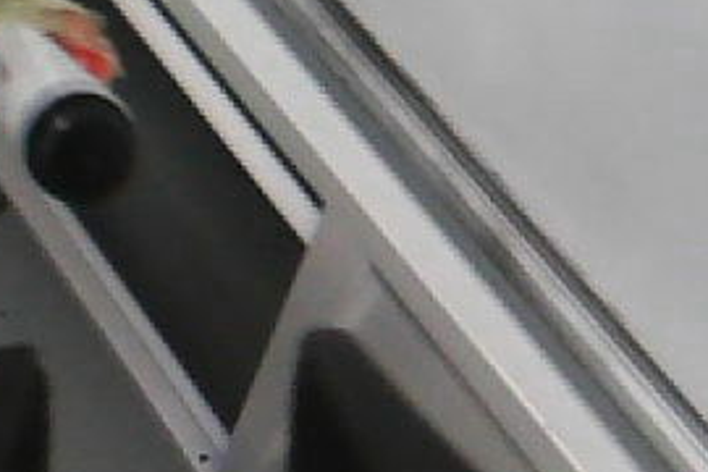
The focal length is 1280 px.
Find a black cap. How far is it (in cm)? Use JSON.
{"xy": [79, 145], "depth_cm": 17.8}
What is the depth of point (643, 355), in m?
0.260
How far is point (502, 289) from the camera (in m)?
0.315
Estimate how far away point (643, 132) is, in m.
0.225
